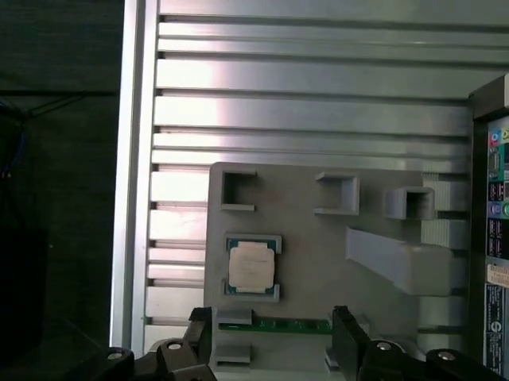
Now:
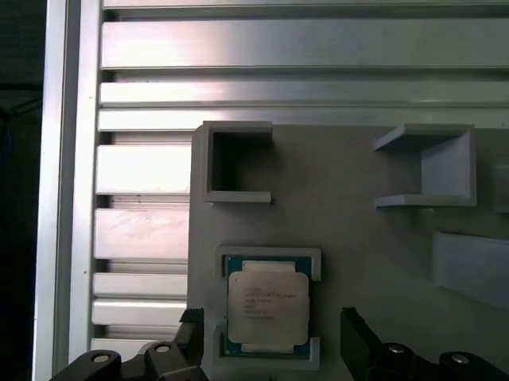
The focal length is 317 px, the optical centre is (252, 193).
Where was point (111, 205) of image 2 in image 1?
[158, 208]
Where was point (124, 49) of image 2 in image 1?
[168, 113]
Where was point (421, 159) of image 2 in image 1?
[342, 186]
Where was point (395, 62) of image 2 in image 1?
[330, 127]
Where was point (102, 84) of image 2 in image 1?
[154, 134]
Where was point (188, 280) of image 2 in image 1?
[206, 253]
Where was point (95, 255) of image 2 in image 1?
[149, 238]
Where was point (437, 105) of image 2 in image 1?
[353, 154]
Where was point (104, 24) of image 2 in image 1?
[156, 98]
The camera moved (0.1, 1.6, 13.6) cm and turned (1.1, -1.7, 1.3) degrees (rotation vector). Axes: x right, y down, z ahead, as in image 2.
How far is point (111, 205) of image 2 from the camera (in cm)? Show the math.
In image 1: (158, 208)
Lens distortion: small
Corrected for the turn = (158, 208) rotated by (-1.1, 1.7, -1.3) degrees = (168, 216)
Parallax in x = 168 - 111 = 57 px
Pixels from centre = 168 - 252 = -84 px
Depth = (focal length · move right - pixels from centre · move ahead) / parallax = (317 · 0.1 - (-84) · 13.6) / 57 = (31.7 - (-1142.4)) / 57 = 1174.1 / 57 = 20.6 cm
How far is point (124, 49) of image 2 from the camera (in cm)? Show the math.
In image 1: (168, 113)
Lens distortion: small
Corrected for the turn = (168, 113) rotated by (-1.1, 1.7, -1.3) degrees = (177, 122)
Parallax in y = 122 - 49 = 73 px
Pixels from centre = 122 - 193 = -71 px
Depth = (focal length · move down - pixels from centre · move ahead) / parallax = (317 · 1.6 - (-71) · 13.6) / 73 = (507.2 - (-965.6)) / 73 = 1472.8 / 73 = 20.2 cm
